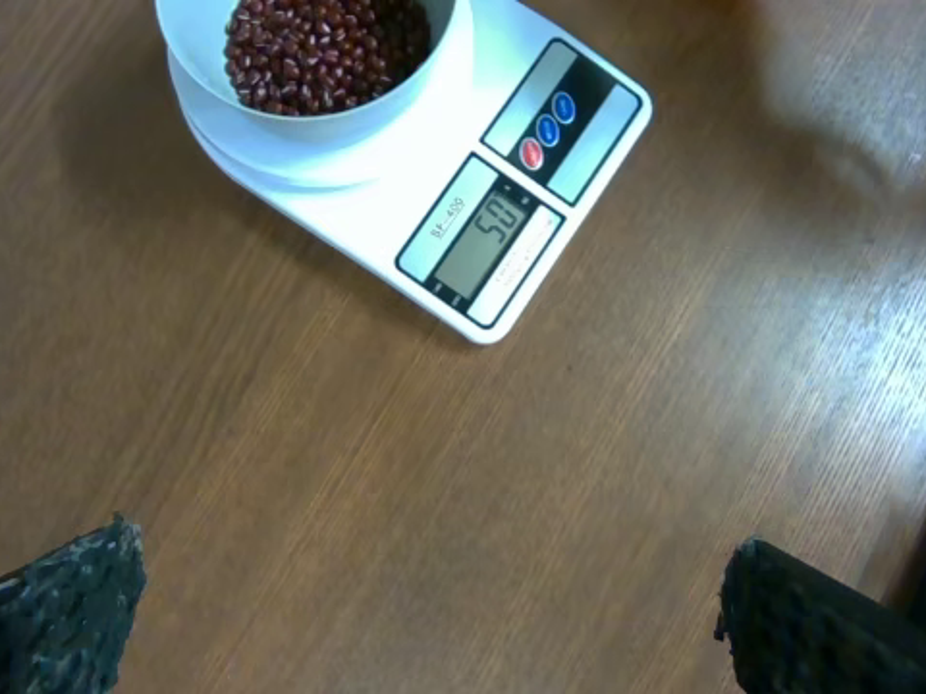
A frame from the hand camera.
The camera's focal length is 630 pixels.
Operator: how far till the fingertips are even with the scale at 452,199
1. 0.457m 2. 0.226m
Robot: 2
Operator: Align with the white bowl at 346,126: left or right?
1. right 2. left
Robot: 2
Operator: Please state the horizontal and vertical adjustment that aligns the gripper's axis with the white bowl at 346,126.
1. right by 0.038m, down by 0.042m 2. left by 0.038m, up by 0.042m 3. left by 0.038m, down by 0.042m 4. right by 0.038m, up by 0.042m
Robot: 2
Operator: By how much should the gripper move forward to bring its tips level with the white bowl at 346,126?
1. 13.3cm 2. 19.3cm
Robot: 2
